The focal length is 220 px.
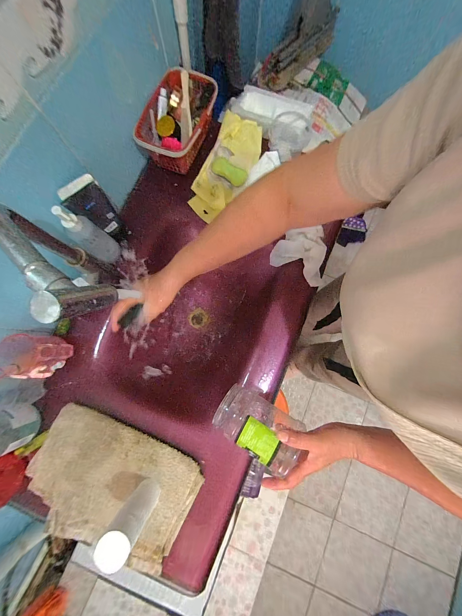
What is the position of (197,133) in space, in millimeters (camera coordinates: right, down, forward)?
(-74, -382, 482)

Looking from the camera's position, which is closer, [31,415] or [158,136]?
[31,415]

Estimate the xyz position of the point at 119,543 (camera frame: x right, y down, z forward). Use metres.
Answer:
(-0.160, 0.337, 0.315)

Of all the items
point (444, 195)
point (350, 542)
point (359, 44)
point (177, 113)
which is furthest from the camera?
point (350, 542)

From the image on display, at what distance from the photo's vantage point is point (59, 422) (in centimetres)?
43.9

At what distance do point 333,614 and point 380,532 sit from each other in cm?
43.5

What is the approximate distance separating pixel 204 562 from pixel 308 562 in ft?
3.868

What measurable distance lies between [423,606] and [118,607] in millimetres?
1413

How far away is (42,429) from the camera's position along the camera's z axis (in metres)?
0.452

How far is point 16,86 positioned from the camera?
0.942ft

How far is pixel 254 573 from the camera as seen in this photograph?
2.937ft

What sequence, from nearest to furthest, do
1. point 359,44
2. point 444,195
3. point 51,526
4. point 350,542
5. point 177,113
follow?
point 444,195
point 51,526
point 177,113
point 359,44
point 350,542

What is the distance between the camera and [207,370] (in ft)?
1.924

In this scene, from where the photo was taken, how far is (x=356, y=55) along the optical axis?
0.792 meters

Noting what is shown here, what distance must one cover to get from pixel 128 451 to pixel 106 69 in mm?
773

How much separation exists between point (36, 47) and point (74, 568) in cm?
150.9

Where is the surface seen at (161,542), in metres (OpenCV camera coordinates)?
(-0.135, 0.451, 0.425)

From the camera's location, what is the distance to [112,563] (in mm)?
306

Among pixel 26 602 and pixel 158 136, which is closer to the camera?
pixel 158 136

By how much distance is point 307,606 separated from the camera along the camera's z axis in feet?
3.562

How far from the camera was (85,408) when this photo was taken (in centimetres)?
46.0

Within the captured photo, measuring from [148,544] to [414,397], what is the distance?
1.774ft
